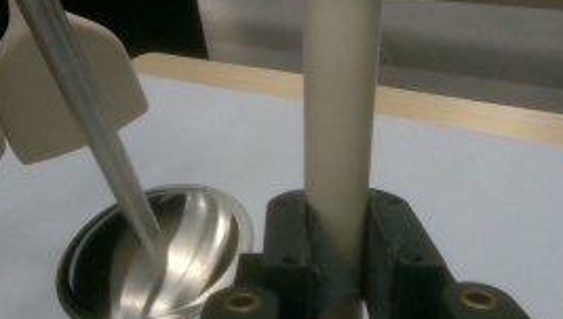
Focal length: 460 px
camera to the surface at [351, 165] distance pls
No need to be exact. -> Roughly 0.08 m
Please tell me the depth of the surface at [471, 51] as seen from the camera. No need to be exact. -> Roughly 2.00 m
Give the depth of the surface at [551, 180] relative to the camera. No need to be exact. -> Roughly 0.36 m
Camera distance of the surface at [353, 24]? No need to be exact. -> Roughly 0.08 m
